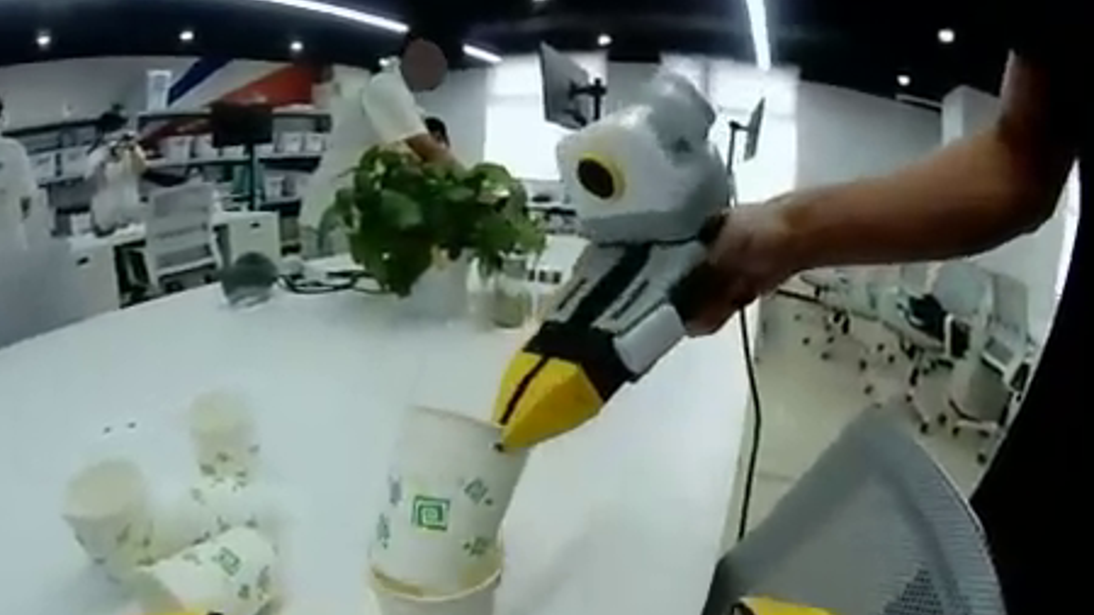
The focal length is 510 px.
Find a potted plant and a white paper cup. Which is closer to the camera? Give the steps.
Potted plant: pixel (416, 217), depth ≈ 79.5 cm
White paper cup: pixel (108, 514), depth ≈ 26.2 cm
Compare the depths: 26.2 < 79.5
Closer: white paper cup
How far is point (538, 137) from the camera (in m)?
5.538
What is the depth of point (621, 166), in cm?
22.3
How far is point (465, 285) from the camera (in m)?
0.966
